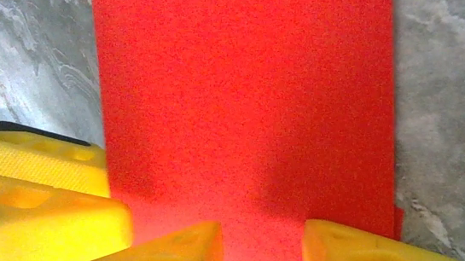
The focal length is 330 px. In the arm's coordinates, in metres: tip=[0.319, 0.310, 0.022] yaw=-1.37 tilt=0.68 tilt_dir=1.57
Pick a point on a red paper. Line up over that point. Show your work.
Red paper: pixel (242, 16)
Going straight down, the gripper lands at: (275, 227)
Gap right in the image ≈ -0.009 m
Gap up in the image ≈ 0.059 m
Image right, in the arm's axes = (cos(yaw), sin(yaw)) = (cos(-1.37), sin(-1.37)) = (0.199, -0.980)
Image up, in the arm's axes = (-sin(yaw), cos(yaw)) = (0.980, 0.199)
Move = gap right × image right + gap up × image up = -0.009 × (0.199, -0.980) + 0.059 × (0.980, 0.199) = (0.056, 0.021) m
Goal = tip + move = (0.319, 0.310) + (0.056, 0.021) = (0.375, 0.331) m
Distance to move = √(0.056² + 0.021²) = 0.060 m
Lined up to begin with (within 0.02 m)? 0.060 ≥ 0.02, so no
